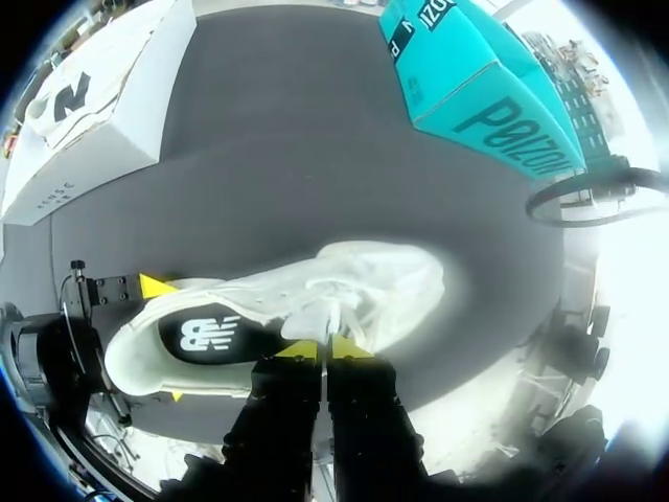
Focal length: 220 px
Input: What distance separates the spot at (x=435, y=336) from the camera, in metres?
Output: around 0.254 m
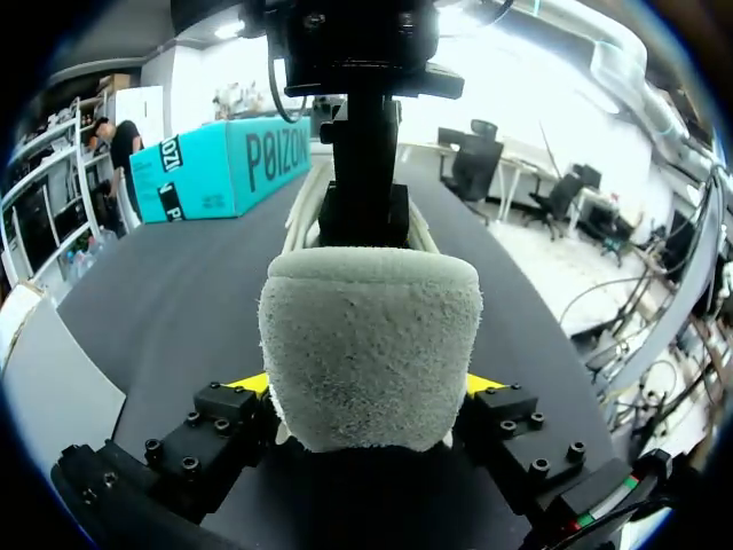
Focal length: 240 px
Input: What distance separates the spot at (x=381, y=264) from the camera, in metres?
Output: around 0.055 m
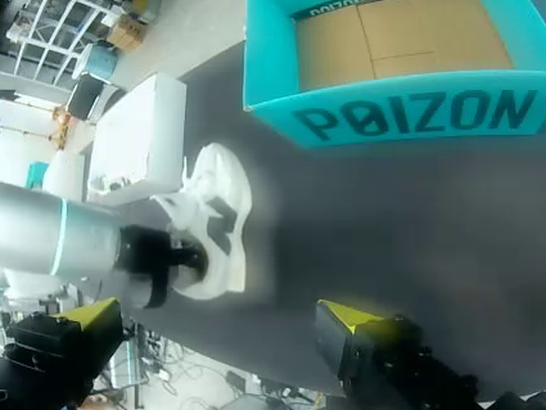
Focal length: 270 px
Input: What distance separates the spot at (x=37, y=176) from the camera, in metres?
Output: around 1.290 m
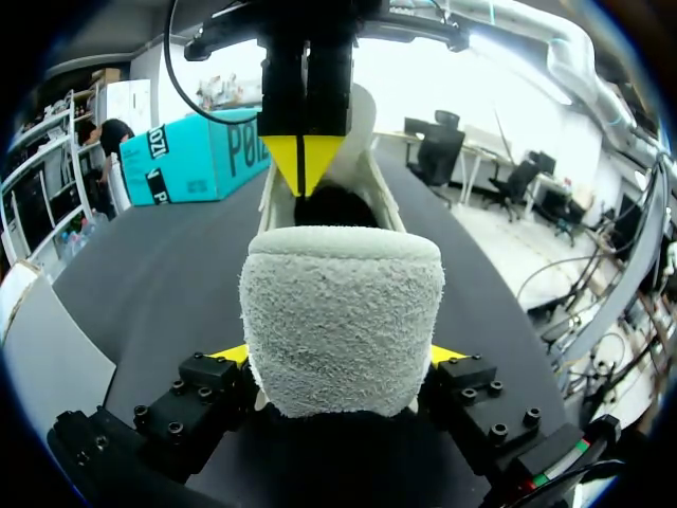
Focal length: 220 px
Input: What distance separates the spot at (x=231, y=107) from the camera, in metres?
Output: around 2.188 m
